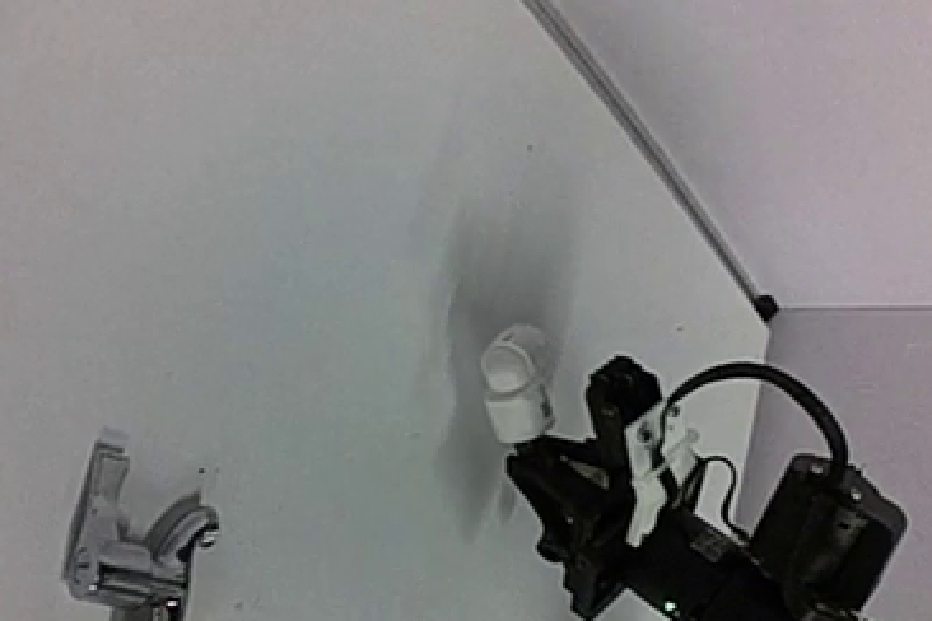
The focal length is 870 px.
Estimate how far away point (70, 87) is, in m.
0.335
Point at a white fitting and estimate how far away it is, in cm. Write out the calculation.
Pixel: (515, 360)
Edge pixels: (511, 330), (522, 441)
Size in pixels = √((522 − 511)² + (441 − 330)²) = 112 px
Physical size ≈ 7.0 cm
Depth = focal length × physical size ÷ size in pixels = 870 × 7.0 ÷ 112 = 54.4 cm
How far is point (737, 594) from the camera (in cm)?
43.3
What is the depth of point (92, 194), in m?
0.349
